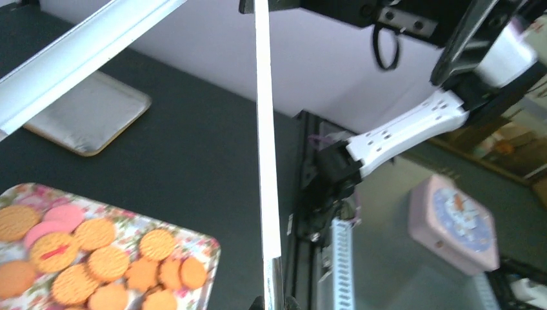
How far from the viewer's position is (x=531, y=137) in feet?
9.550

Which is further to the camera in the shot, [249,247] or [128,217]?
[249,247]

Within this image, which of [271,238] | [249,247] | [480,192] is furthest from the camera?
[480,192]

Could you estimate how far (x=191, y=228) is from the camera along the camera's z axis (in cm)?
44.6

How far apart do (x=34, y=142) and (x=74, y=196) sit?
4.73 inches

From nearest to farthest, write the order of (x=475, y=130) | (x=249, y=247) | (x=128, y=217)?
(x=128, y=217) < (x=249, y=247) < (x=475, y=130)

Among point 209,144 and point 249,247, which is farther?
point 209,144

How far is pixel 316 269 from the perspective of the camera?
19.20 inches

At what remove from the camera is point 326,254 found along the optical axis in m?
0.515

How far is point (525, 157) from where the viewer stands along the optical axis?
3.054 meters

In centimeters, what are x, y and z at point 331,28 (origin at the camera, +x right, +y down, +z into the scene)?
(12.6, -29.3, 63.8)

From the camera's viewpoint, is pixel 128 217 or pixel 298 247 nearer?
pixel 128 217

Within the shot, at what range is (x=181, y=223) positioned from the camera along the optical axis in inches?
17.53

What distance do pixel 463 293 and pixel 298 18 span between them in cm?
69.7

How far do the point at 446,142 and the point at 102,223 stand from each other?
3.395 meters

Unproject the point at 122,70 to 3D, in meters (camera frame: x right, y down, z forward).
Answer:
(-0.338, -0.191, 0.616)

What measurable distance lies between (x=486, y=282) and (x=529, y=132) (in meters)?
3.167

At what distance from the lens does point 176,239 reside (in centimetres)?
42.4

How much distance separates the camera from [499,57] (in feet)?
1.380

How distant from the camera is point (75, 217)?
1.256 feet

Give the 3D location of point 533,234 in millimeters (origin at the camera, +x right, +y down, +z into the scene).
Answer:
(2327, 701, 2512)

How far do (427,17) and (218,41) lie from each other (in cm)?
59.5

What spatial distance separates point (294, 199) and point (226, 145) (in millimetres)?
182
